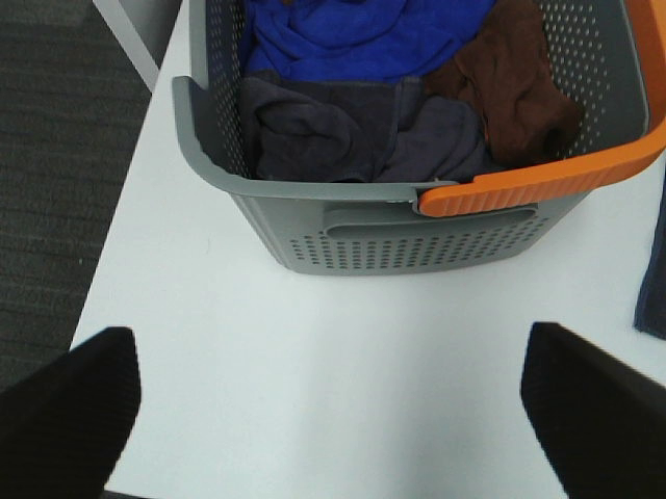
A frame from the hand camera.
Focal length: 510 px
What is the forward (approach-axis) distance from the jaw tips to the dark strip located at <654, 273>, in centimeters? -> approximately 26.8 cm
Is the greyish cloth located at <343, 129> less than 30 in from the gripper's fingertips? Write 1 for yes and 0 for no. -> 1
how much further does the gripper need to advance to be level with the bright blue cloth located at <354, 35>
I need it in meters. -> approximately 0.393 m
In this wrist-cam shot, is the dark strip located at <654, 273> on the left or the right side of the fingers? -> right
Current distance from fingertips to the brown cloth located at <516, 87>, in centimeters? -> approximately 34.2 cm
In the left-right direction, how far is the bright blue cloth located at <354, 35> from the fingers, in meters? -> 0.027 m to the right
